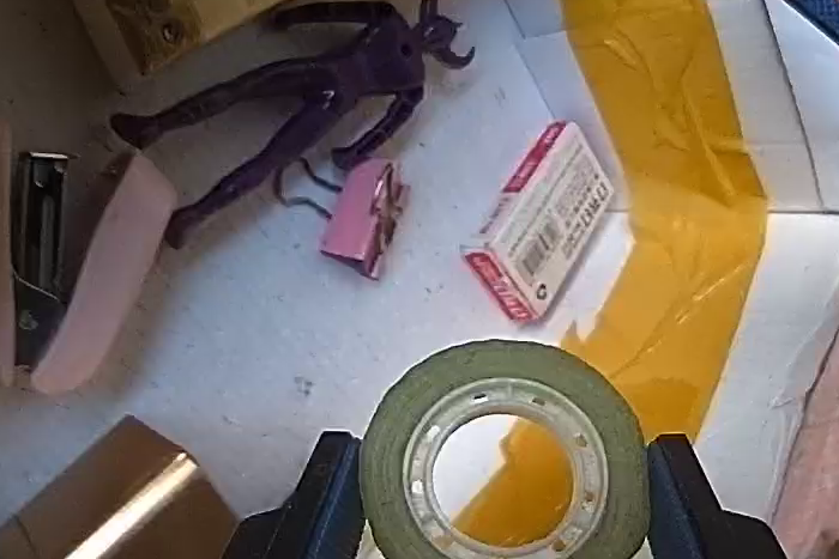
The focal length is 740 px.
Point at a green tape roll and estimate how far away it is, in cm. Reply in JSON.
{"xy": [505, 477], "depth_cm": 23.1}
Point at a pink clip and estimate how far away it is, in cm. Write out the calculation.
Pixel: (364, 220)
Edges: (346, 266), (386, 155)
Size in pixels = √((386 − 346)² + (266 − 155)²) = 118 px
True size ≈ 3.5 cm
Distance from the camera = focal length × true size / size in pixels = 740 × 3.5 / 118 = 21.9 cm
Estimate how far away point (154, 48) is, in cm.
15.3
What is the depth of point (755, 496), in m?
0.182
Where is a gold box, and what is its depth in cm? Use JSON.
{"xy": [112, 539], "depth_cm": 12.7}
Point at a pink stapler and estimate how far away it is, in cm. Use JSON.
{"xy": [66, 256], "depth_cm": 14.6}
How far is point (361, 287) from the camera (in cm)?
22.7
